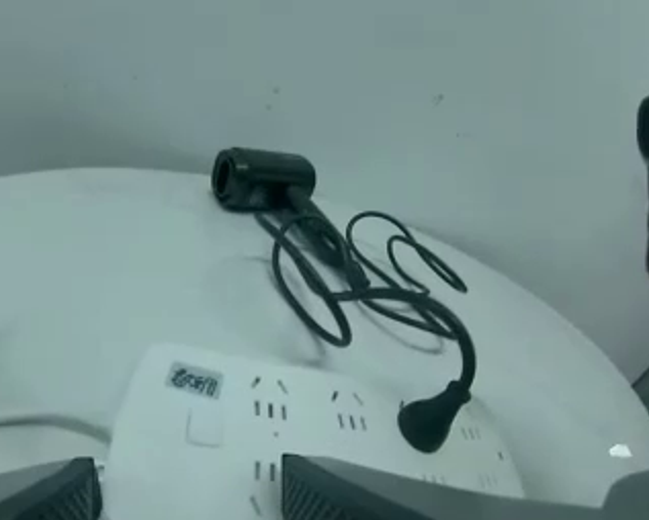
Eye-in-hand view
measured depth of the plug seen at (424, 422): 14.9cm
farther from viewpoint the power strip seen at (287, 422) vs the surface at (213, 56): The surface at (213, 56)
camera range to the surface at (314, 80): 44.5cm
the surface at (326, 369) depth: 19.7cm
sensor-to-surface at (279, 105) distance: 45.0cm
the surface at (400, 66) observed depth: 46.3cm
straight-line distance the power strip seen at (287, 422) to the surface at (326, 369): 7.2cm
the plug seen at (424, 422) distance from the surface at (400, 66): 48.5cm
